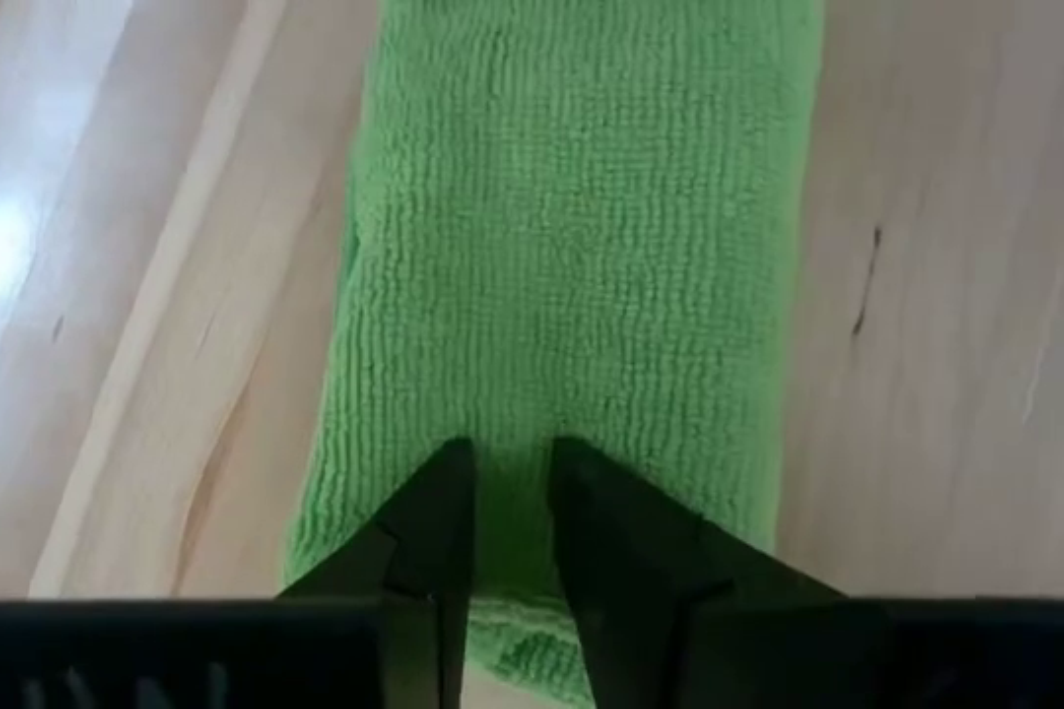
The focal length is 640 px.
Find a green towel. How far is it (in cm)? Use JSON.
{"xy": [582, 150], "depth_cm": 11.1}
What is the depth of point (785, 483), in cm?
11.2
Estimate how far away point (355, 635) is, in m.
0.04
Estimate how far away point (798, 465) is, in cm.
11.2
